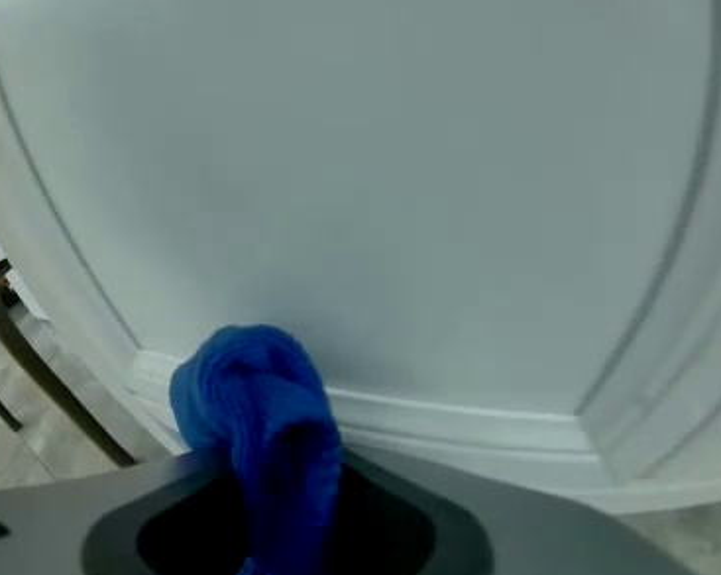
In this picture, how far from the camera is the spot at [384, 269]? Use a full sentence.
The z-distance from the camera to the spot at [384, 269] is 7.6 centimetres.
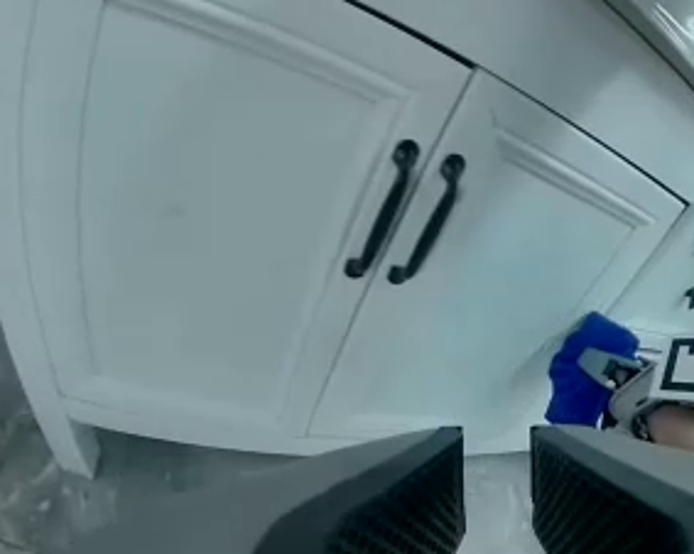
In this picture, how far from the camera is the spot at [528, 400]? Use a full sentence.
The z-distance from the camera to the spot at [528, 400] is 48.2 centimetres.
